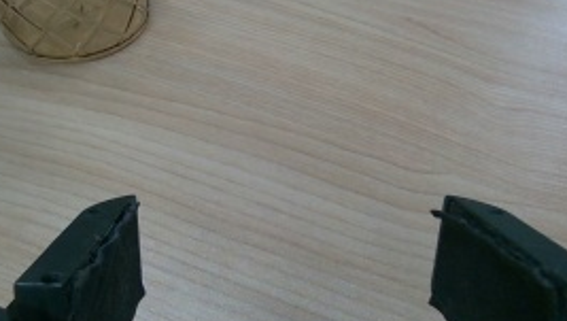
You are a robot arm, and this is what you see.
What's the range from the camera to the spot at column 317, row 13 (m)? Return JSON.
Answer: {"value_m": 0.241}
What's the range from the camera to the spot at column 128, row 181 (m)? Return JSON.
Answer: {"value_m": 0.165}
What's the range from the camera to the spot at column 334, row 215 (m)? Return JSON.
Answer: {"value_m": 0.163}
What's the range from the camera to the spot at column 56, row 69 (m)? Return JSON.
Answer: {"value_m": 0.201}
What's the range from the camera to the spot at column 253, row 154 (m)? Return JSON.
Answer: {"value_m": 0.178}
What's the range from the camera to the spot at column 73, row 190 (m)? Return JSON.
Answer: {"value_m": 0.161}
